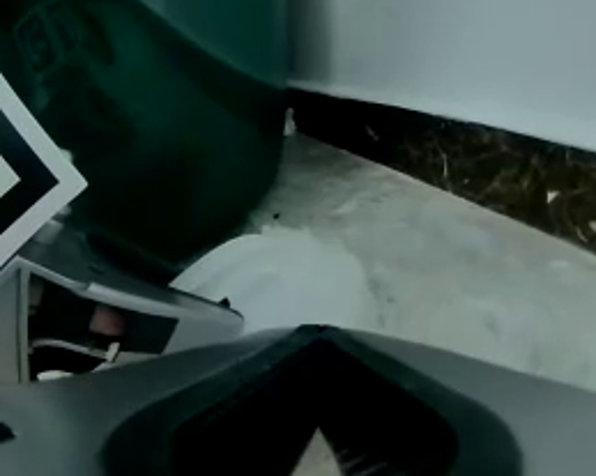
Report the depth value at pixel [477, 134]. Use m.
0.313 m.
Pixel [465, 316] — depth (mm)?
251 mm.
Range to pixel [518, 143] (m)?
0.275 m.
